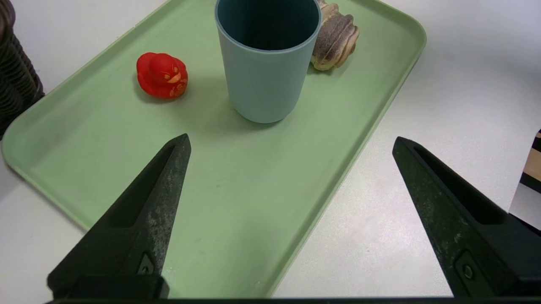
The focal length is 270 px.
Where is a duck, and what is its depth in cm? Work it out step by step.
Pixel: (161, 74)
Endpoints: (136, 74), (187, 78)
Size in the image = √((187 − 136)² + (78 − 74)²) = 51 px
Physical size ≈ 4.7 cm
Depth = focal length × physical size / size in the image = 270 × 4.7 / 51 = 24.9 cm
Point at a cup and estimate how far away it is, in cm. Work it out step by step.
Pixel: (266, 63)
Endpoints: (223, 61), (309, 61)
Size in the image = 309 − 223 = 86 px
Physical size ≈ 6.1 cm
Depth = focal length × physical size / size in the image = 270 × 6.1 / 86 = 19.2 cm
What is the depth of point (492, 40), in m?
0.33
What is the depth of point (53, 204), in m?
0.23
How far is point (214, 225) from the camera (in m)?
0.23
